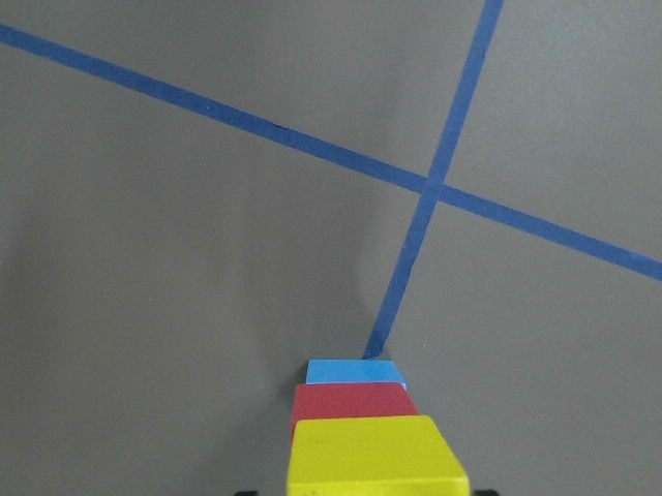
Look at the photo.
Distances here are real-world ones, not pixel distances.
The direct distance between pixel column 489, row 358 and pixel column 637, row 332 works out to 0.088m.
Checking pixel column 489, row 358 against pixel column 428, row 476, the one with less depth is pixel column 428, row 476.
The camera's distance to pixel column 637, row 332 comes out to 0.280m.
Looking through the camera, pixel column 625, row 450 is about 0.281m away.
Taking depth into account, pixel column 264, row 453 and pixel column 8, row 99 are 0.251m apart.
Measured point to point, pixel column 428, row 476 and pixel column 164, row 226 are 0.200m apart.
